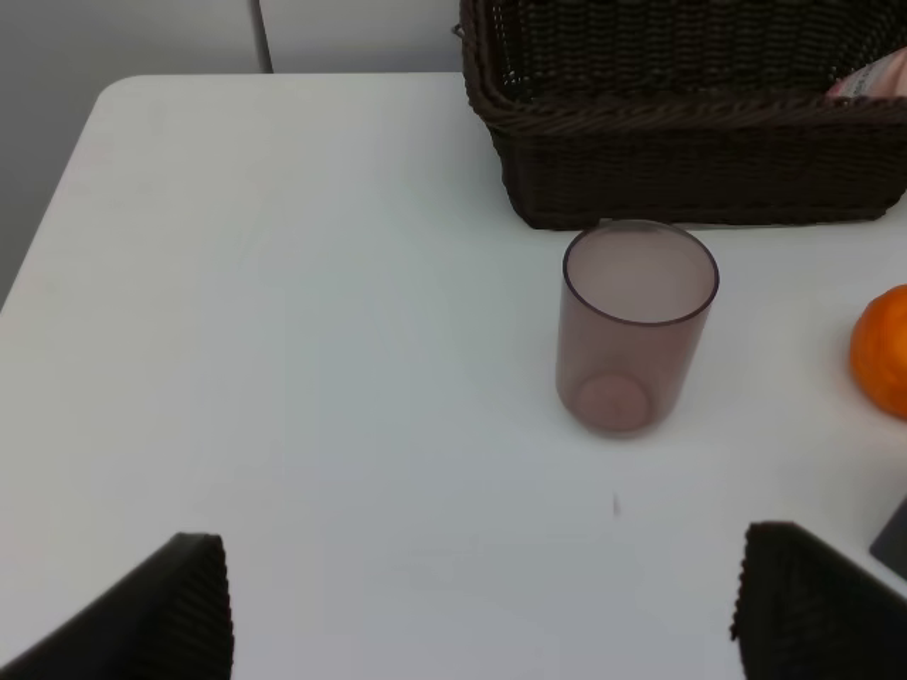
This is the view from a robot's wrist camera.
<question>Viewed from the camera, which direction does the translucent pink cup move if it trades places with the orange seen at (x=880, y=332): left or right? Return JSON.</question>
<answer>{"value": "right"}</answer>
<question>Once the image is turned upside down by a half-turn rotation, is the translucent pink cup on the right or left of the orange seen at (x=880, y=332)? Return JSON.</question>
<answer>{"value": "right"}</answer>
<question>If someone looks at this photo as it is, which side, left or right, should they search for the dark basket seen at (x=656, y=109)? Return JSON.</question>
<answer>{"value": "right"}</answer>
